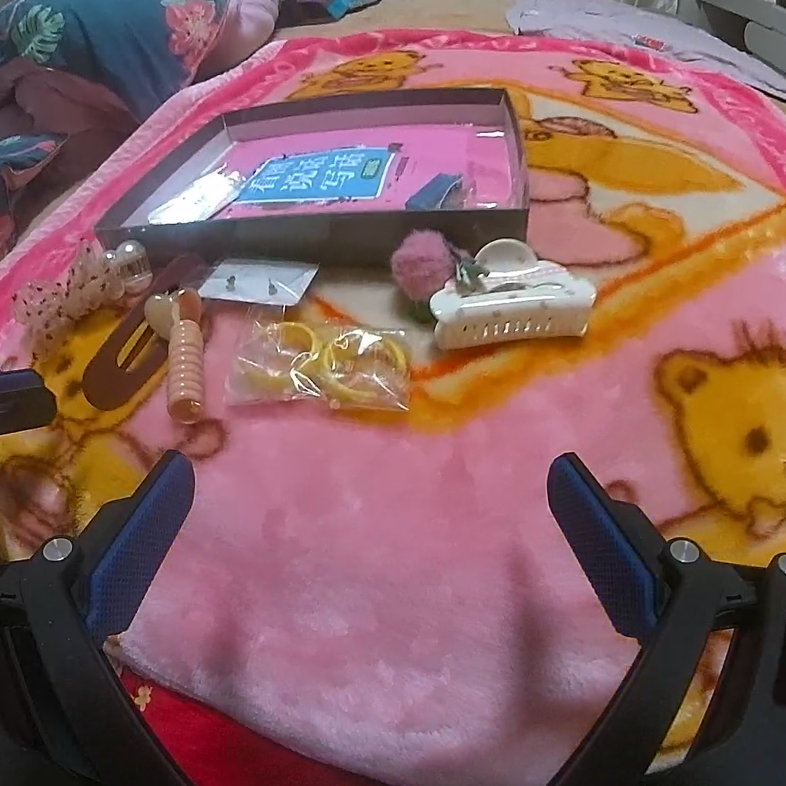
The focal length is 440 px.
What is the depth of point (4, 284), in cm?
33.2
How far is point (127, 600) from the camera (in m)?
0.07
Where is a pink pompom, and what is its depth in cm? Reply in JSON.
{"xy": [424, 264], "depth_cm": 20.1}
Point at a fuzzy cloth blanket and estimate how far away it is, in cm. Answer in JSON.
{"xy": [376, 592], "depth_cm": 13.5}
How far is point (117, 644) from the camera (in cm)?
14.7
